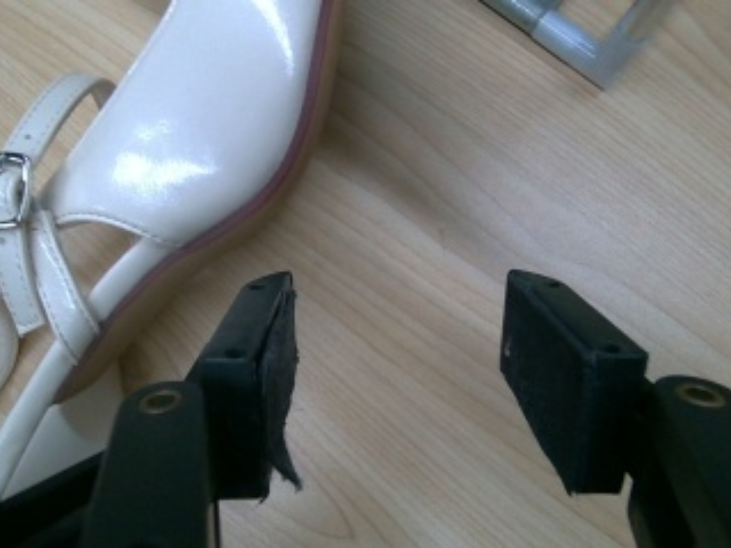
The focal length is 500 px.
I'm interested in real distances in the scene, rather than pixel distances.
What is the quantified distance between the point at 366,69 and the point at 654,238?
0.410ft

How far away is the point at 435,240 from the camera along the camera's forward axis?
18.2 cm

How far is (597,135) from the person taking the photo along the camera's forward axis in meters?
0.188

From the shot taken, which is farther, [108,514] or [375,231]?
[375,231]

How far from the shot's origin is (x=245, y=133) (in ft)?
0.383

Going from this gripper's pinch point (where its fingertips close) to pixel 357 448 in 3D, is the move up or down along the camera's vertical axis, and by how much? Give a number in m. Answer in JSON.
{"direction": "down", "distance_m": 0.054}

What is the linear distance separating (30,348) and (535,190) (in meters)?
0.192

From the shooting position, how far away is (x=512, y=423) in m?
0.173

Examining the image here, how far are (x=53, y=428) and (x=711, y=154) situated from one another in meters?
0.236

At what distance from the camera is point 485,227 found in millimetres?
183

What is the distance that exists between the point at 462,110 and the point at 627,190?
6.8 centimetres

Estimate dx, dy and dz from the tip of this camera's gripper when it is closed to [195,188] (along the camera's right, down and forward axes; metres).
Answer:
(-0.048, -0.027, 0.005)

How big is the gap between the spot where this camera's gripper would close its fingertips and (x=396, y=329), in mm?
67

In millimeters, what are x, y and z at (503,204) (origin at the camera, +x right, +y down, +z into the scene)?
(51, -26, 184)

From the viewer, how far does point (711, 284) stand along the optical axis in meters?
0.180

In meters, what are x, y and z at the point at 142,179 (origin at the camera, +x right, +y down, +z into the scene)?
(-0.053, -0.023, 0.117)

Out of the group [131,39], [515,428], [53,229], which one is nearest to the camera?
[53,229]

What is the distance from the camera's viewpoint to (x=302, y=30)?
0.381 feet

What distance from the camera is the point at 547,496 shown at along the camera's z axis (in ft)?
0.556

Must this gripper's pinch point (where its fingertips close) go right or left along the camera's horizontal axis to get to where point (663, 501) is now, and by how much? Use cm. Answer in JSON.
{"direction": "right", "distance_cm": 3.0}

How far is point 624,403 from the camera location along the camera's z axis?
71 mm

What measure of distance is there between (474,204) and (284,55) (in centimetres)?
9.4

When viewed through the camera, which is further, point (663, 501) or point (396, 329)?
point (396, 329)

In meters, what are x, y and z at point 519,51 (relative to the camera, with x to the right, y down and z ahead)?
(0.060, -0.087, 0.193)

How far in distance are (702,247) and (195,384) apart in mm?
187

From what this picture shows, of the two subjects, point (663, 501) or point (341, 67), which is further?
point (341, 67)

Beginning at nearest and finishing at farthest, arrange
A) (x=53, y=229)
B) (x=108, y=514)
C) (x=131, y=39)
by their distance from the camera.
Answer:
(x=108, y=514)
(x=53, y=229)
(x=131, y=39)
